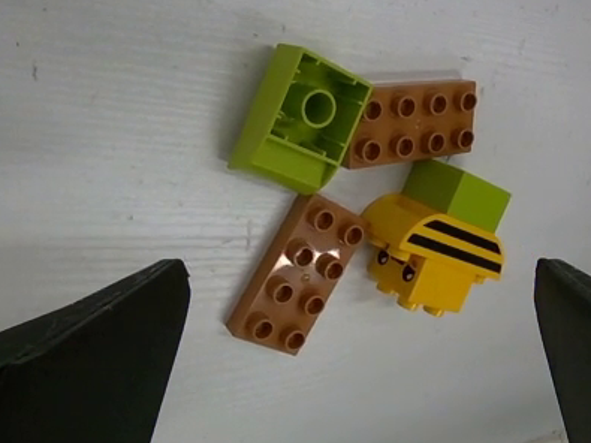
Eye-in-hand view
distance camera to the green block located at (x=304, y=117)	19.8 cm.
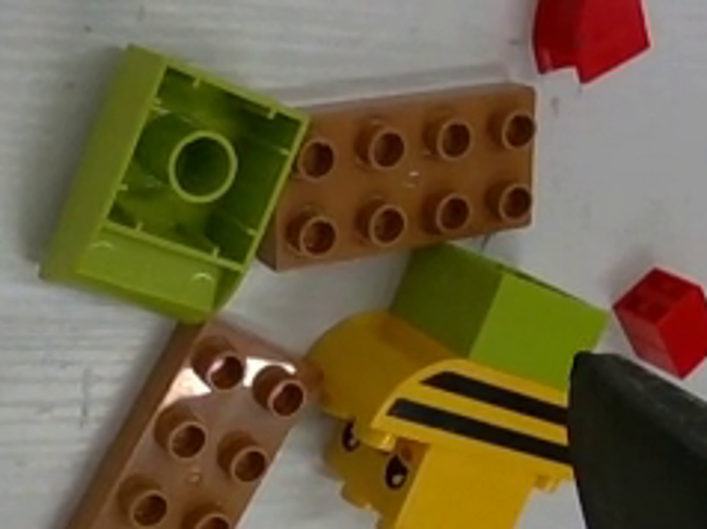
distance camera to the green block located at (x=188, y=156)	21.6 cm.
